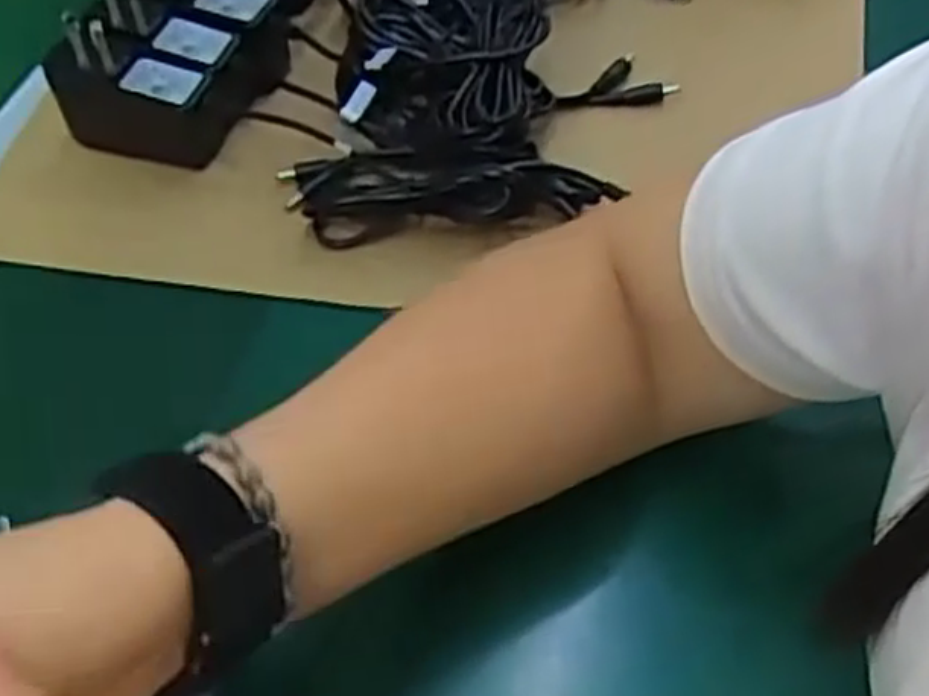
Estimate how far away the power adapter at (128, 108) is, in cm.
47.3
